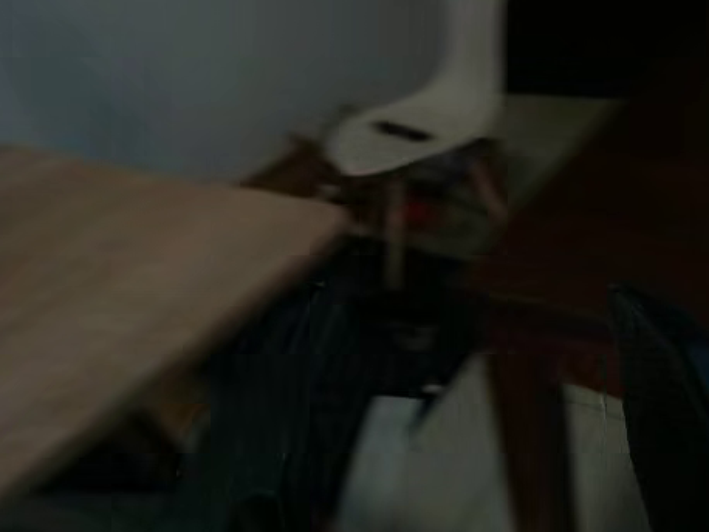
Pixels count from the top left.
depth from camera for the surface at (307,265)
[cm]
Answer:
That's 45.9 cm.
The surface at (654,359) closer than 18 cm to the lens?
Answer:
yes
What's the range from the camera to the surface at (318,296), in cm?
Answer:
About 9.8 cm from the camera.
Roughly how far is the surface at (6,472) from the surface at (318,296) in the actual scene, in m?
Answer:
Estimated: 0.316 m.
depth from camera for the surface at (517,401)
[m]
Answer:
0.439 m.
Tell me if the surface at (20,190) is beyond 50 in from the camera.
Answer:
no
